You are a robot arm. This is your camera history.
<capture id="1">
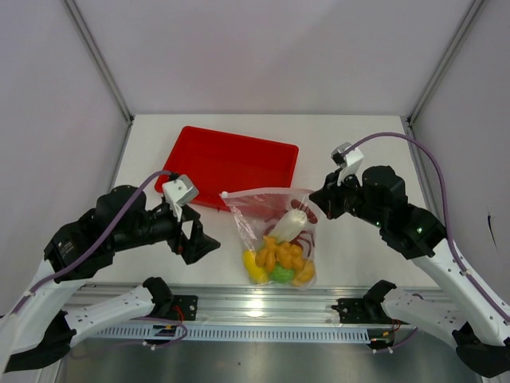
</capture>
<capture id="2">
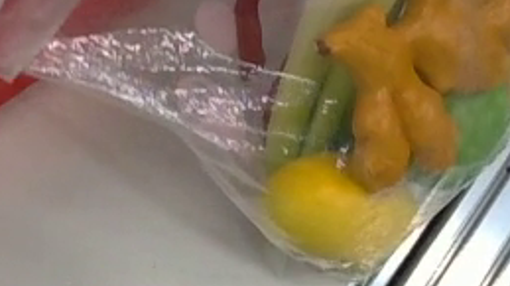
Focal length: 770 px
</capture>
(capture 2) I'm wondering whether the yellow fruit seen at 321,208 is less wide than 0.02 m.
no
